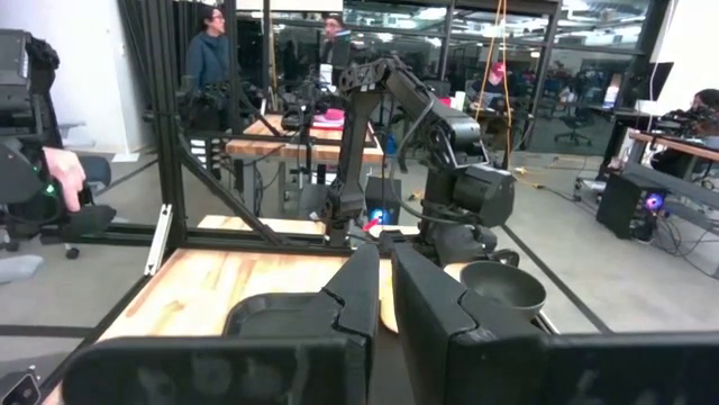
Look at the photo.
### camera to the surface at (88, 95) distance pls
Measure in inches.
131.6 inches.

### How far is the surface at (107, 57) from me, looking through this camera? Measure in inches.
Depth: 129.0 inches.

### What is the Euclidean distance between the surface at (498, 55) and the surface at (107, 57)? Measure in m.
Approximately 3.921 metres.

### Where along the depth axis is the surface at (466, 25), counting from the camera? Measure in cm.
395.6 centimetres, roughly.

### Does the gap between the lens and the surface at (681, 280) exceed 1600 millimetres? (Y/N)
Y

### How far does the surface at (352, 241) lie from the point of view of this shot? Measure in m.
0.848 metres.

